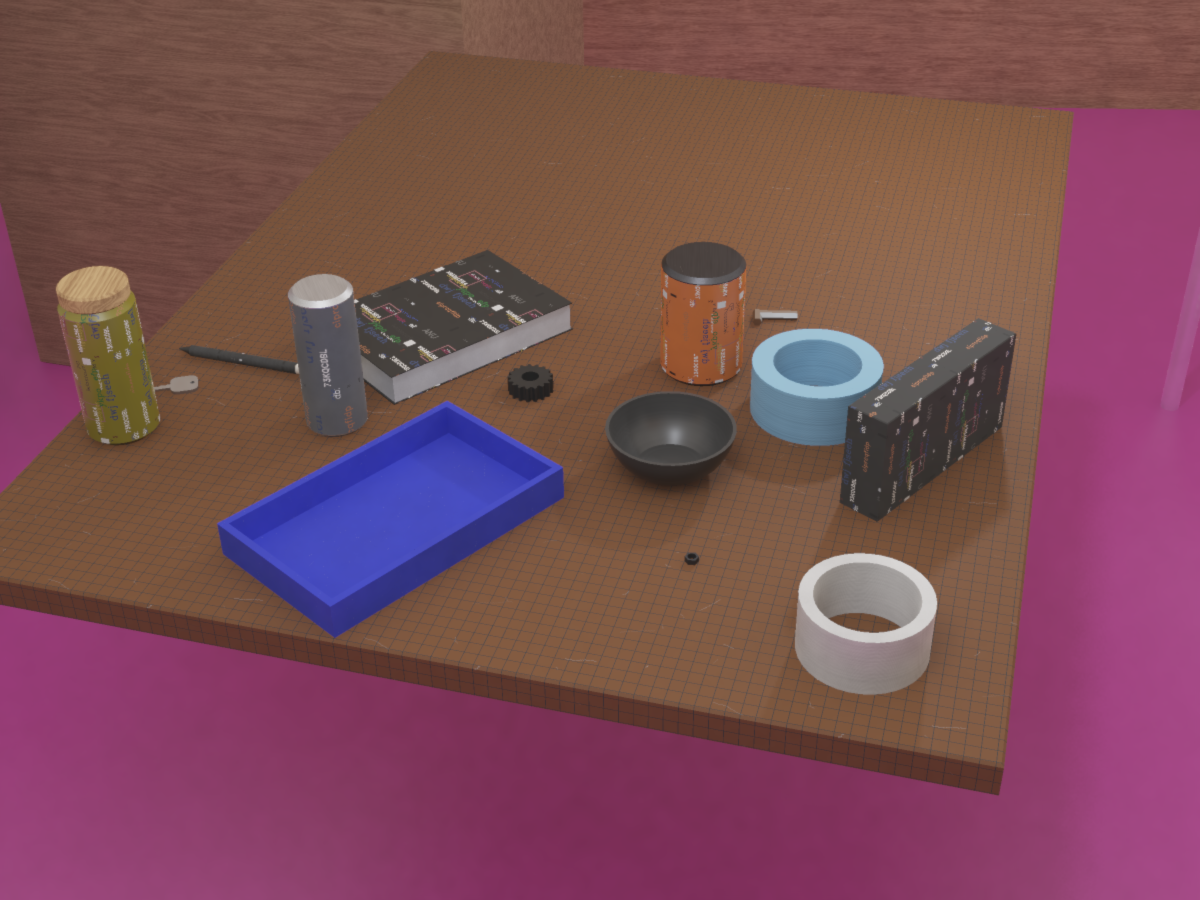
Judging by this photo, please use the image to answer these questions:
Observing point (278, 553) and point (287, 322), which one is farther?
point (287, 322)

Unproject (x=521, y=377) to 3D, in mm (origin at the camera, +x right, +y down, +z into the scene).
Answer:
(-70, -64, 1432)

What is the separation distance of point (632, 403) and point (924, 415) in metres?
0.244

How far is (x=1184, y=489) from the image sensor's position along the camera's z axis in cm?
236.4

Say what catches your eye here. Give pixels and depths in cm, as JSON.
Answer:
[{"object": "gear", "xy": [530, 383], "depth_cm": 142.4}, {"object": "tray", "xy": [390, 516], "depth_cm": 128.9}]

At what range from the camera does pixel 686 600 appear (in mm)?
1205

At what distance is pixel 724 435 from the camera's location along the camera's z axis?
1335 mm

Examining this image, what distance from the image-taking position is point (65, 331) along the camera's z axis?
132.0 cm

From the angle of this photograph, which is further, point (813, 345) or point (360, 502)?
point (813, 345)

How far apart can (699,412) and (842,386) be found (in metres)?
0.121

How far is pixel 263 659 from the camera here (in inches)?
82.46

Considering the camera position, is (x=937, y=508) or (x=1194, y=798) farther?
(x=1194, y=798)

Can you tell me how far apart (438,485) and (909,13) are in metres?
2.400

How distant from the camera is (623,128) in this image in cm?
189.8

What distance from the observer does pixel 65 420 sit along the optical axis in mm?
2554

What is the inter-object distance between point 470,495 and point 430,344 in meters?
0.199

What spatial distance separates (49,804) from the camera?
189.6 centimetres

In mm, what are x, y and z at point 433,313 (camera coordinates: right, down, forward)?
(-154, -126, 1497)
